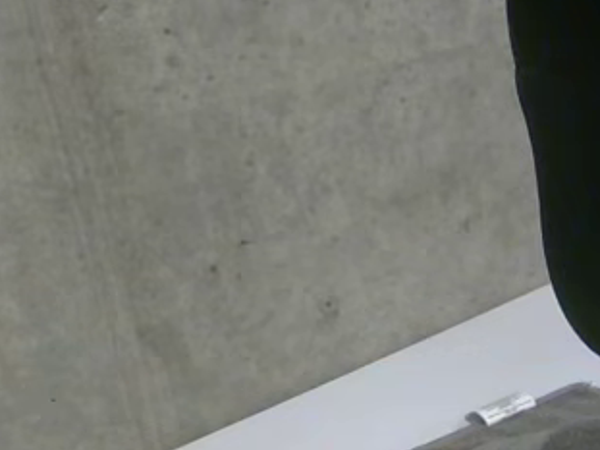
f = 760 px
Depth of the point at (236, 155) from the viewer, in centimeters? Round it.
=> Maybe 73 centimeters.
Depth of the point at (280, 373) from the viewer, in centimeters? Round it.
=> Maybe 77 centimeters.
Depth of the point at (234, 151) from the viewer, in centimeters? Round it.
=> Maybe 73 centimeters.
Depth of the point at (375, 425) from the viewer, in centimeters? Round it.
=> Maybe 68 centimeters.
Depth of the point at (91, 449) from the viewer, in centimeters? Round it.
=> Maybe 68 centimeters.
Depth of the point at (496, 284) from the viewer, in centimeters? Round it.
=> Maybe 91 centimeters.
